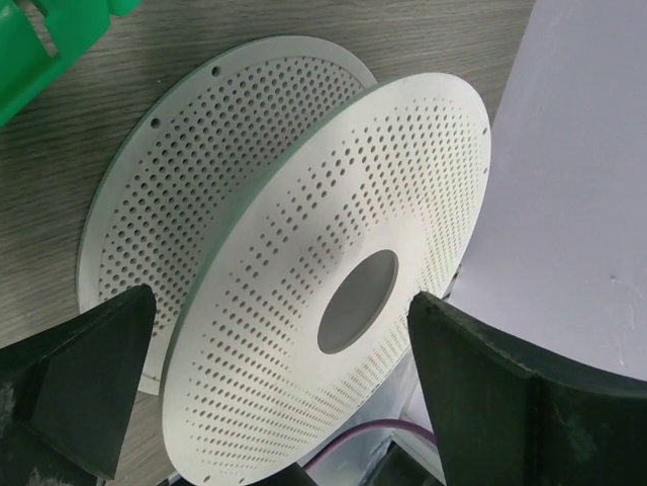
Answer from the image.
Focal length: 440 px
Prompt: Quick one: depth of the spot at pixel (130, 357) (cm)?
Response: Roughly 12.6 centimetres.

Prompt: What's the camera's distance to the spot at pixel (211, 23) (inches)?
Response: Roughly 6.0 inches.

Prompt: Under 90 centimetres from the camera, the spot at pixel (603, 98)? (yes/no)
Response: Yes.

